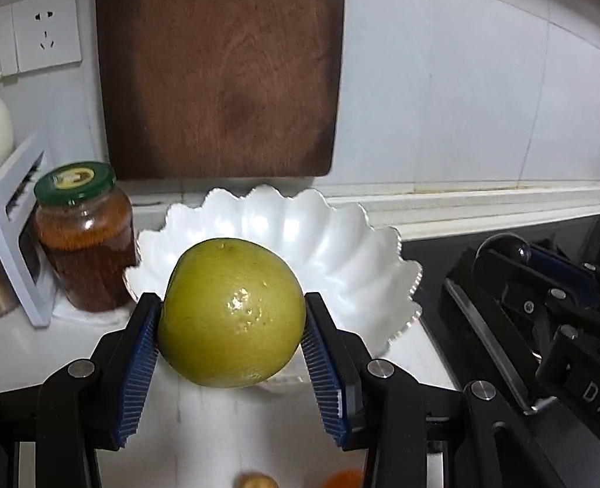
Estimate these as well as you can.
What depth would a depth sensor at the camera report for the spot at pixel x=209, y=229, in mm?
Around 422 millimeters
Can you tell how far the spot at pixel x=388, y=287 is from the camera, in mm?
Around 374 millimeters
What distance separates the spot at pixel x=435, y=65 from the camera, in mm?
Around 425 millimeters
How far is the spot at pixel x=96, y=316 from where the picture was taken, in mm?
Around 332 millimeters
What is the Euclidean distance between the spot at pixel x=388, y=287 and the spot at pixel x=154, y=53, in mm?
Around 348 millimeters
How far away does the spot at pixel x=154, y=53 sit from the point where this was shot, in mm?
Around 314 millimeters
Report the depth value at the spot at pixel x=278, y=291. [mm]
Around 100 millimeters
